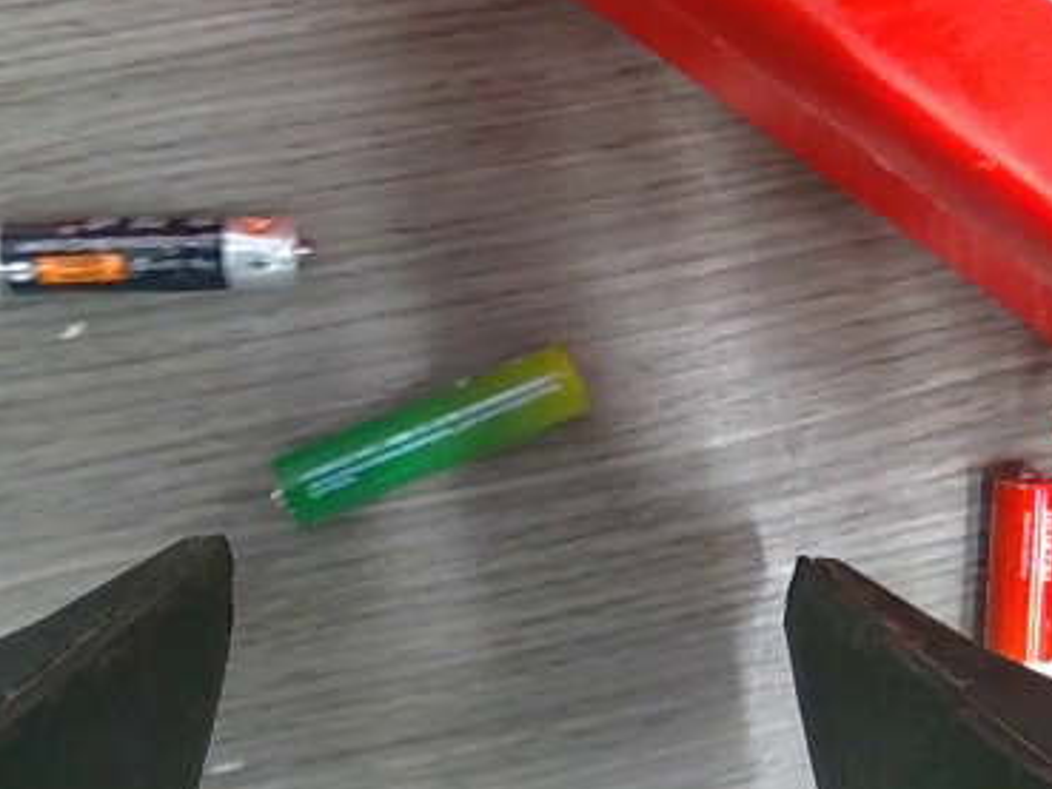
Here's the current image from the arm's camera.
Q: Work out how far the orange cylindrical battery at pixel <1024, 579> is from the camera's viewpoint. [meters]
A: The range from the camera to the orange cylindrical battery at pixel <1024, 579> is 0.159 meters.
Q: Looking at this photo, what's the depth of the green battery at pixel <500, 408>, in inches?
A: The green battery at pixel <500, 408> is at a depth of 5.9 inches.
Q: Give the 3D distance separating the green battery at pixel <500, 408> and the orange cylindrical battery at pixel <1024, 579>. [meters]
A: Going straight from the green battery at pixel <500, 408> to the orange cylindrical battery at pixel <1024, 579> covers 0.079 meters.
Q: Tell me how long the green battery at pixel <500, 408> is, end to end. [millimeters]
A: The real-world length of the green battery at pixel <500, 408> comes to approximately 43 millimeters.
